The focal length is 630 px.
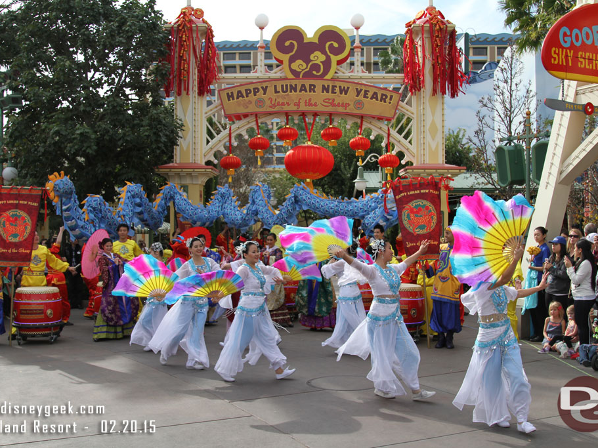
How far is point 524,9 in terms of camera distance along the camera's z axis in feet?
53.2

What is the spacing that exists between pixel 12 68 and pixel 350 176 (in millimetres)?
18325

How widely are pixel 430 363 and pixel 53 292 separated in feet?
17.9

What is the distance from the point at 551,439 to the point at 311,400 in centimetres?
215

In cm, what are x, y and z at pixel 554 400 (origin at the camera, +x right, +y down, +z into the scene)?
(243, 168, 607)

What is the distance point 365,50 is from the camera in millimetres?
71445

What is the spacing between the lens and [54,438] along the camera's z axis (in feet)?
16.0

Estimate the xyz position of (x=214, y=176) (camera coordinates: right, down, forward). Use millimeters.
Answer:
(-2258, -1287, 16920)

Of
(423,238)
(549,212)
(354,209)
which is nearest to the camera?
(423,238)

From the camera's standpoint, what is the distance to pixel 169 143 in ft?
48.0

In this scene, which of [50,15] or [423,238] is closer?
[423,238]

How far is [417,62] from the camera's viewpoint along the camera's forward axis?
620 inches

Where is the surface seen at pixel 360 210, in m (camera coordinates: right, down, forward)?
(1.32, -0.30, 13.58)

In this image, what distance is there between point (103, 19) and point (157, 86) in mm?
1930

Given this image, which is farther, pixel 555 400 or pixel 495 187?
pixel 495 187

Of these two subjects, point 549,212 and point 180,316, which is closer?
point 180,316

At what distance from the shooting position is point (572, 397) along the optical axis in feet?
20.1

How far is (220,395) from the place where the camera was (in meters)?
6.28

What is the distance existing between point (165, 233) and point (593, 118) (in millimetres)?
16192

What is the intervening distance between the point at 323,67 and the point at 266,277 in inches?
368

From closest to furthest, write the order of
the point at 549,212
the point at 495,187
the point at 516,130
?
the point at 549,212 → the point at 495,187 → the point at 516,130

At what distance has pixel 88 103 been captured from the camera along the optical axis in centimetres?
1431

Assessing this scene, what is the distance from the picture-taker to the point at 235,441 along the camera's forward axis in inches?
190
